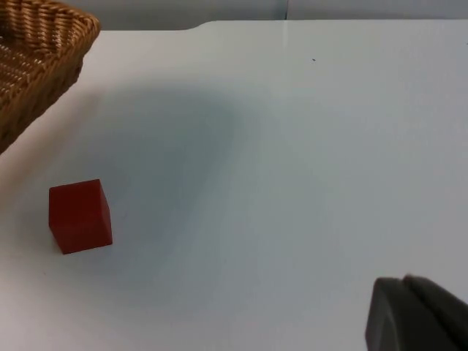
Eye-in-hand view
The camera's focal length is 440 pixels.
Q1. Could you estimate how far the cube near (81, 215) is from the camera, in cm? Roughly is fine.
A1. It's about 42 centimetres away.

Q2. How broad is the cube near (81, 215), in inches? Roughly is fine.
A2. About 2 inches.

